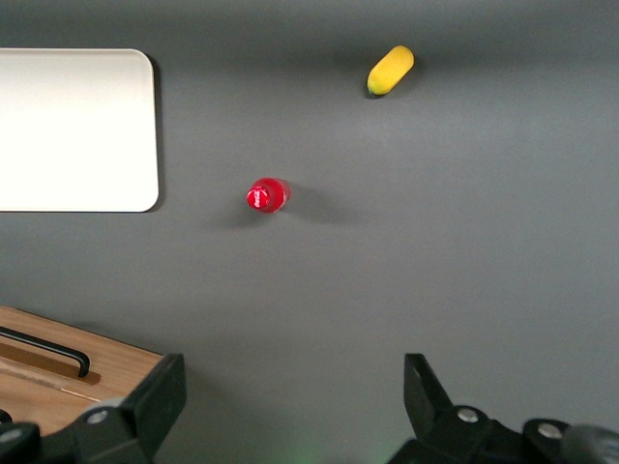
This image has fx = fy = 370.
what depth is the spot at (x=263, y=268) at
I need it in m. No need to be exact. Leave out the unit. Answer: 0.66
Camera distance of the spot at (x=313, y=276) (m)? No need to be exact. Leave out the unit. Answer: 0.66
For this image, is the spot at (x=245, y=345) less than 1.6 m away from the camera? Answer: yes
